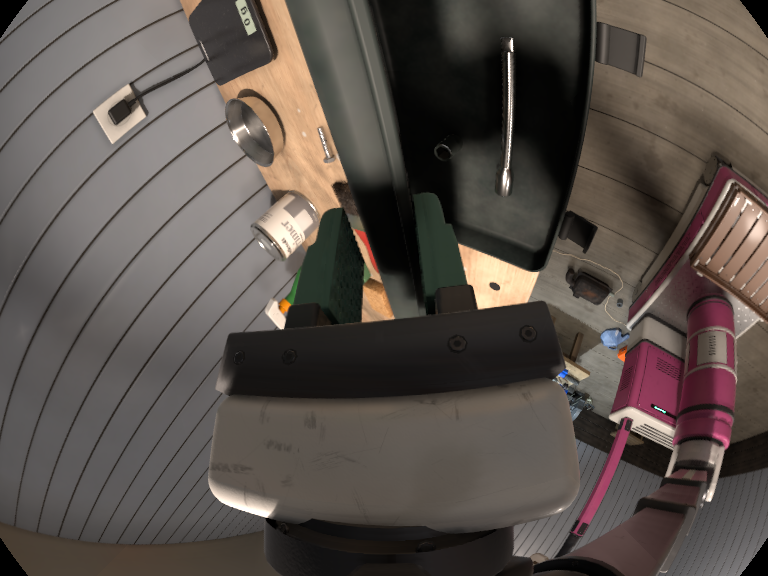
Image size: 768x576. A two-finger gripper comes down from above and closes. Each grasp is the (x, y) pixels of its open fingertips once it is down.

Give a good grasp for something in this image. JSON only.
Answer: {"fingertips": [[317, 149], [342, 151]]}

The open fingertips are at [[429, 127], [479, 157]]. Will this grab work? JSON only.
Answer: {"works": true}

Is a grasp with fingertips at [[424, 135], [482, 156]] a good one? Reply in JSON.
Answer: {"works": true}

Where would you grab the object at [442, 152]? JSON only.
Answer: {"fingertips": [[439, 129], [466, 158]]}

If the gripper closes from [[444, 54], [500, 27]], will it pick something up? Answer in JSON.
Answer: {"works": false, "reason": "slips"}

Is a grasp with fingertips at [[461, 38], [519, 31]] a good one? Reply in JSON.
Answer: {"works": false, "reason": "off_balance"}

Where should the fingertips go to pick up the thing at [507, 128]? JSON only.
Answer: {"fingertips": [[492, 117], [528, 124]]}

